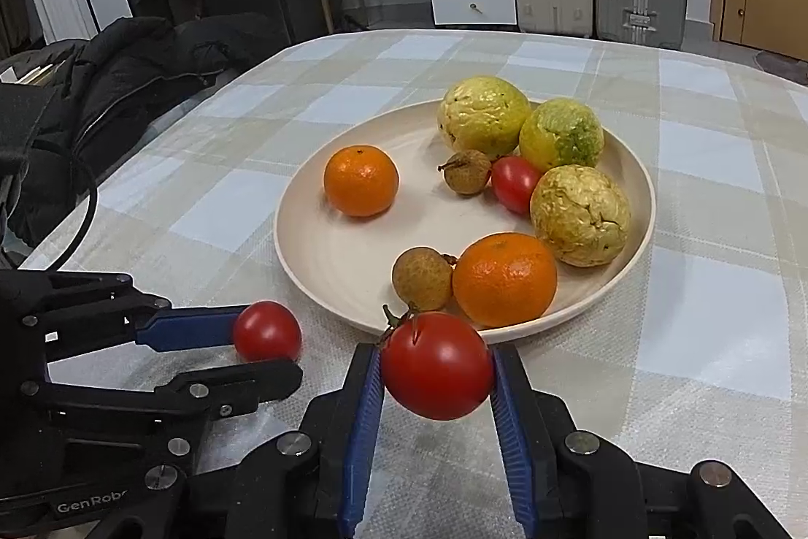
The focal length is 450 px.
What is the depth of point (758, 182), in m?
0.24
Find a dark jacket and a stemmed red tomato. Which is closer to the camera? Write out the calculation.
Dark jacket: at (121, 74), depth ≈ 59.9 cm
Stemmed red tomato: at (437, 367), depth ≈ 10.7 cm
Compare the depths: 10.7 < 59.9
Closer: stemmed red tomato
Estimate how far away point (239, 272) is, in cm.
23.7
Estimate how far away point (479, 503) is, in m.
0.14
